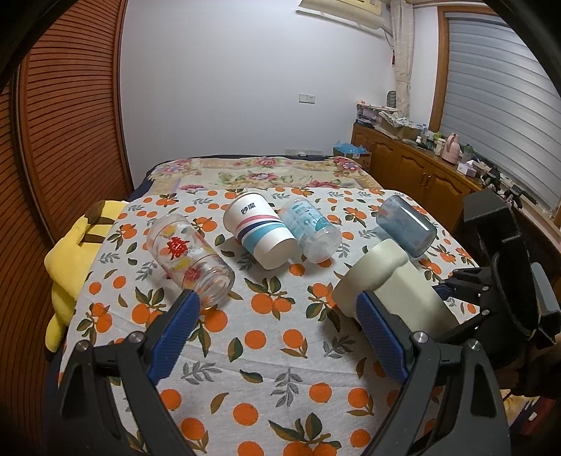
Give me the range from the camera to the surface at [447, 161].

1245 mm

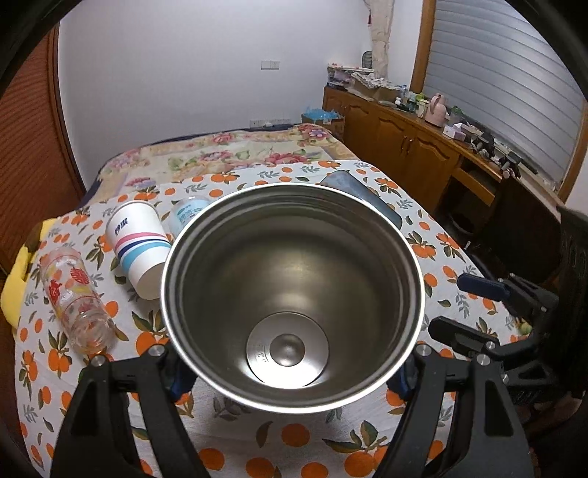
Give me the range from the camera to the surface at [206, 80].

1464 mm

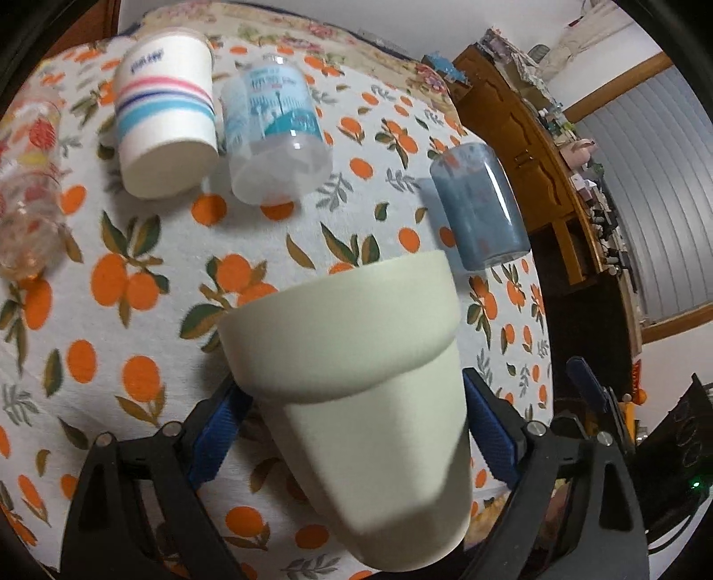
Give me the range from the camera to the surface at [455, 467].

82 mm

